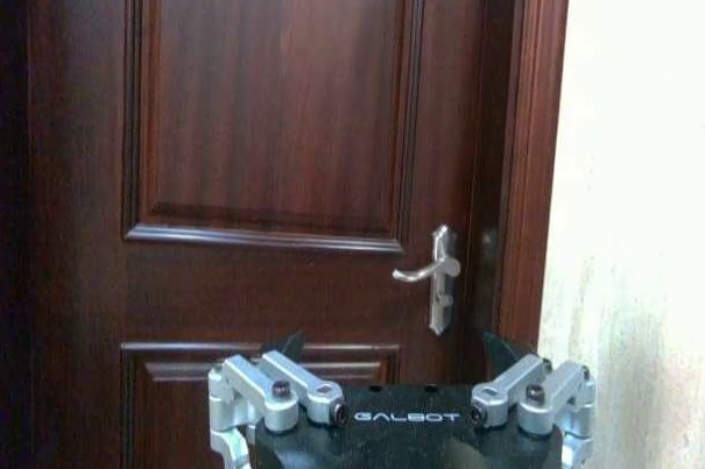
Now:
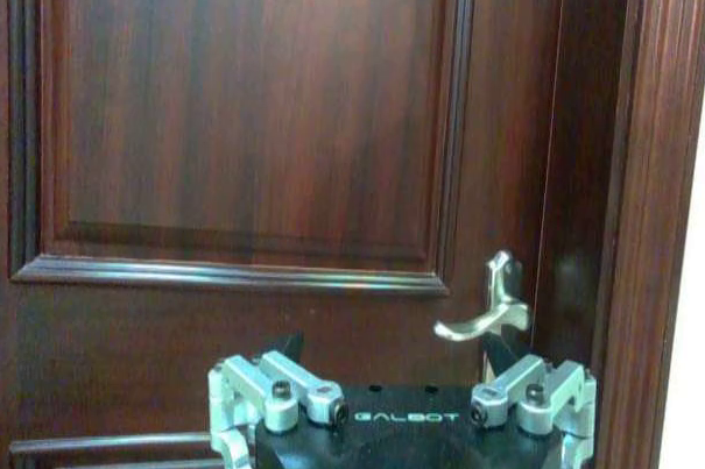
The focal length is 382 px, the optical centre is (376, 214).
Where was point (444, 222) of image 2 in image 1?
[402, 204]
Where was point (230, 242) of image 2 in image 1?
[258, 217]
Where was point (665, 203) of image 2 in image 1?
[537, 189]
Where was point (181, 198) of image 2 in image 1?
[227, 188]
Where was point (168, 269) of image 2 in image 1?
[219, 234]
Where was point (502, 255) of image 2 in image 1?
[442, 227]
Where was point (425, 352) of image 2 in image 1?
[388, 293]
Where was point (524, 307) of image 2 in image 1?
[456, 261]
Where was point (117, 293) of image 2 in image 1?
[187, 250]
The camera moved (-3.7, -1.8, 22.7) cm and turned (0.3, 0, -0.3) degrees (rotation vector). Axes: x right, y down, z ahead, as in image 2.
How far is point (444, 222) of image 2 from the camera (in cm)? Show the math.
Same point in image 1: (402, 204)
Lens distortion: small
With the camera's turn undone = (402, 204) rotated by (-0.3, 0, 0.3) degrees = (402, 206)
Shift in x = 402 - 444 = -42 px
Pixels from centre = 402 - 376 = 26 px
Depth = (focal length * move right - pixels from centre * move ahead) / shift = (382 * (-3.7) - 26 * 22.7) / (-42) = (-1413.4 - 590.2) / (-42) = -2003.6 / (-42) = 47.7 cm
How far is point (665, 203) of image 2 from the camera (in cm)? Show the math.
Same point in image 1: (537, 189)
Lens distortion: small
With the camera's turn undone = (537, 189) rotated by (-0.3, 0, 0.3) degrees = (537, 192)
Shift in x = 537 - 665 = -128 px
Pixels from centre = 537 - 376 = 161 px
Depth = (focal length * move right - pixels from centre * move ahead) / shift = (382 * (-3.7) - 161 * 22.7) / (-128) = (-1413.4 - 3654.7) / (-128) = -5068.1 / (-128) = 39.6 cm
